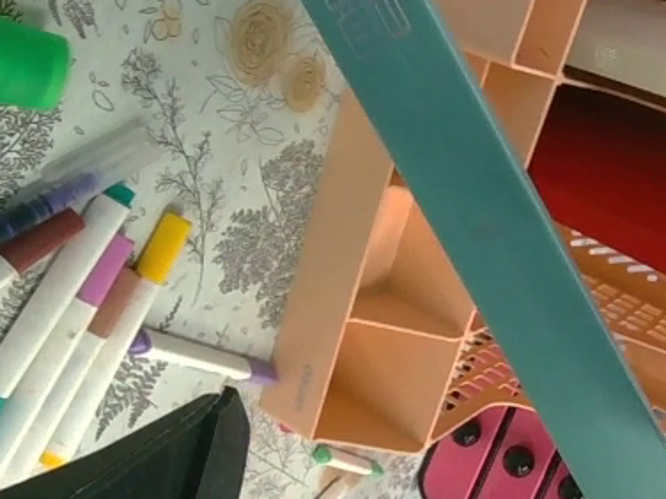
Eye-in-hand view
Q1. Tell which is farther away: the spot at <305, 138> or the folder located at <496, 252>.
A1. The farther one is the spot at <305, 138>.

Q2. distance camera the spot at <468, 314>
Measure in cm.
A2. It's roughly 45.1 centimeters from the lens.

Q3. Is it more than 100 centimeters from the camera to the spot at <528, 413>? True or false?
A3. false

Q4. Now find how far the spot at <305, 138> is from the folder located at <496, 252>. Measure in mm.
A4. Approximately 279 millimeters.

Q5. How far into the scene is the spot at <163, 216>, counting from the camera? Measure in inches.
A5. Around 13.8 inches.

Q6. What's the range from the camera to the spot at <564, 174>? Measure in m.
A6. The depth is 0.453 meters.

